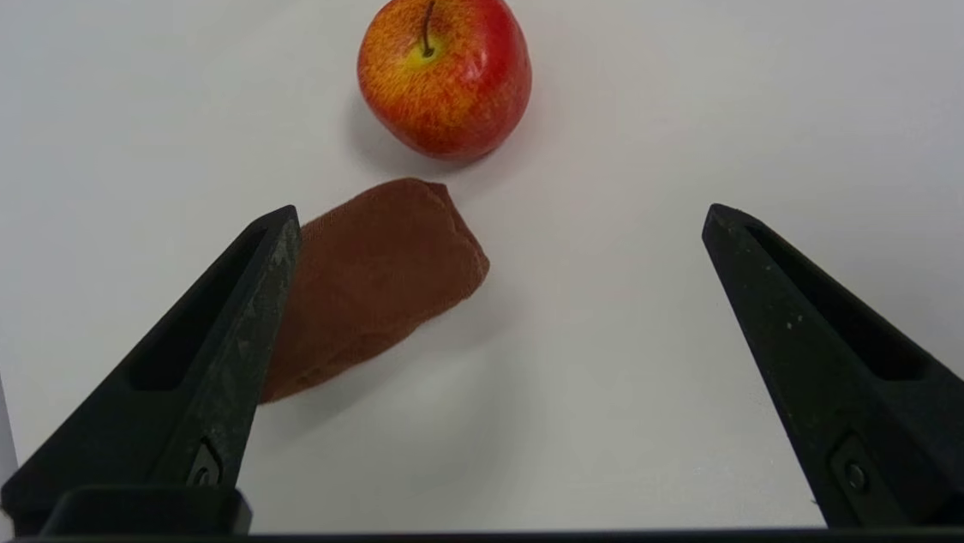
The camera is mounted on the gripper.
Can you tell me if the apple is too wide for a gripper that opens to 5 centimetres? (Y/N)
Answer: Y
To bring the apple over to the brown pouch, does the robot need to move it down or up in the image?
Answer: down
